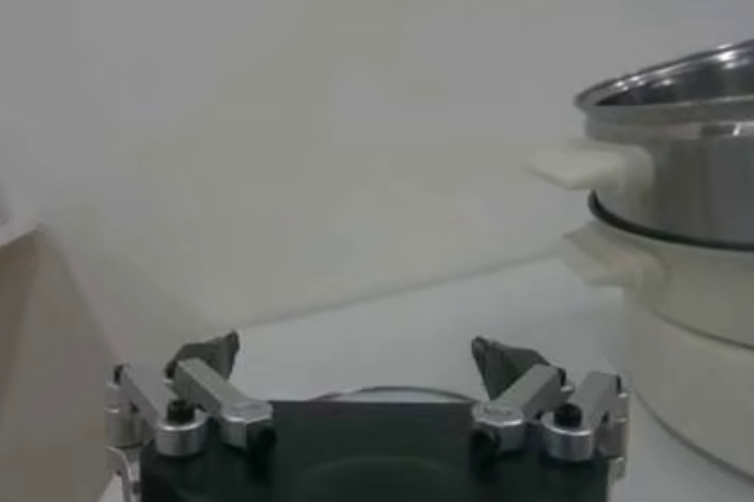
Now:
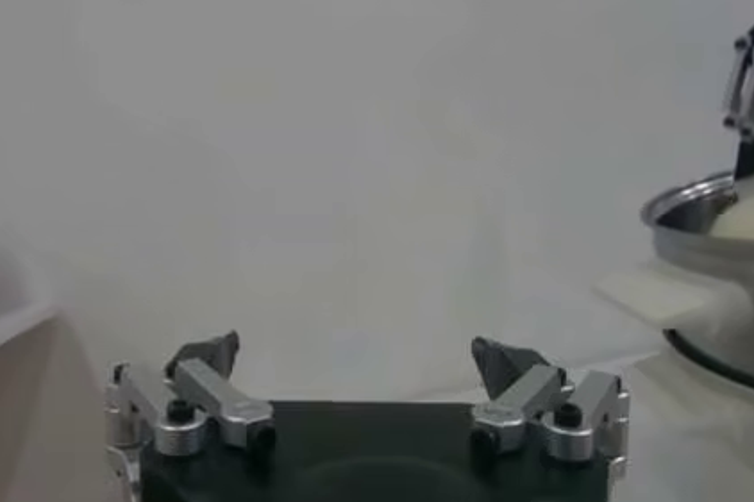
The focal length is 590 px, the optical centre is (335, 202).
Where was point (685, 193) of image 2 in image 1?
[618, 85]
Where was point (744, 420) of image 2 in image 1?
[646, 269]
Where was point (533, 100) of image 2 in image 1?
[491, 8]
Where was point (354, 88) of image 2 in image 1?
out of view
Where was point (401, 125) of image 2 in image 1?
[364, 35]
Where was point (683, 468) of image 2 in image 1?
[613, 336]
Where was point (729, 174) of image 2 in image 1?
[659, 68]
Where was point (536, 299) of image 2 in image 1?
[495, 200]
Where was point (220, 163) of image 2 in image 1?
[190, 76]
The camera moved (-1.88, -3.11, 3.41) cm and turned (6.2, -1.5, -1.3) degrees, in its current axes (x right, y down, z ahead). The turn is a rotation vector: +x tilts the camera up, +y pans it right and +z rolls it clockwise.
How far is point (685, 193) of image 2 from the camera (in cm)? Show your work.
Same point in image 1: (618, 85)
Lens distortion: small
Corrected for the turn = (618, 85) rotated by (-6.2, 1.5, 1.3) degrees = (635, 156)
Disparity in x = 635 - 685 = -50 px
Pixels from centre = 635 - 335 = 300 px
Depth = (focal length × move right - pixels from centre × move ahead) / disparity = (590 × (-1.88) - 300 × 3.41) / (-50) = (-1109.2 - 1023) / (-50) = -2132.2 / (-50) = 42.6 cm
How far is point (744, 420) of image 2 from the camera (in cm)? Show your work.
Same point in image 1: (646, 269)
Lens distortion: small
Corrected for the turn = (646, 269) rotated by (-6.2, 1.5, 1.3) degrees = (670, 344)
Disparity in y = 344 - 420 = -76 px
Pixels from centre = 344 - 202 = 142 px
Depth = (focal length × move down - pixels from centre × move ahead) / disparity = (590 × (-3.11) - 142 × 3.41) / (-76) = (-1834.9 - 484.22) / (-76) = -2319.12 / (-76) = 30.5 cm
